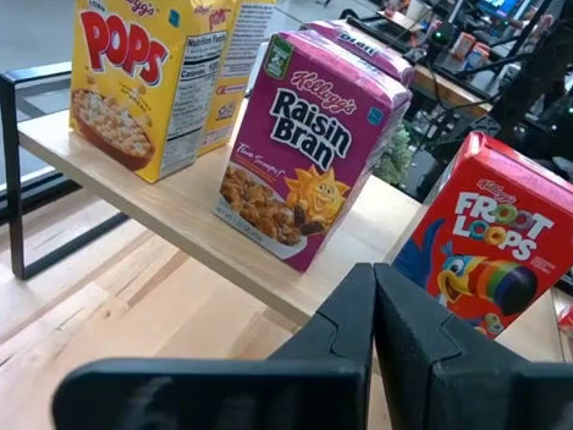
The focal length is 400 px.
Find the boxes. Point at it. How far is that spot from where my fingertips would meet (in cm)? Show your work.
Where the fingertips would meet: pixel (376, 282), depth ≈ 11.0 cm
Boxes: pixel (301, 161), depth ≈ 21.8 cm
Forward = object depth − fingertip depth = 21.8 − 11.0 = 10.8 cm
Right of the fingertips ≈ -3.1 cm
Down from the fingertips ≈ -4.7 cm
Total distance = √(forward² + right² + down²) = √(10.8² + (-3.1)² + (-4.7)²) = 12.2 cm
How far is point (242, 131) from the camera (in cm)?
22.3
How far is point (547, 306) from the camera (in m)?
0.348
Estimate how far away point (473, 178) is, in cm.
18.7
